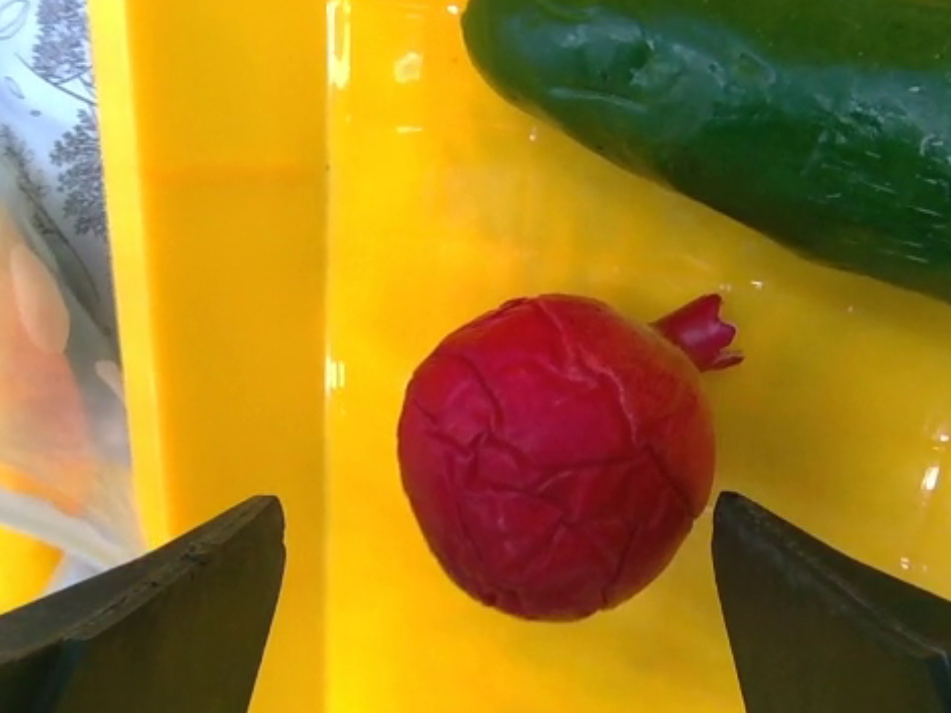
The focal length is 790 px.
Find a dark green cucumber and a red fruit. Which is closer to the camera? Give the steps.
Dark green cucumber: at (939, 137), depth ≈ 11.7 cm
Red fruit: at (555, 434), depth ≈ 13.7 cm
Depths: 11.7 < 13.7
Closer to the camera: dark green cucumber
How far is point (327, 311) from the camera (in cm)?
22.4
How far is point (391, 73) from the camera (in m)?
0.196
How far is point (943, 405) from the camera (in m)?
0.166
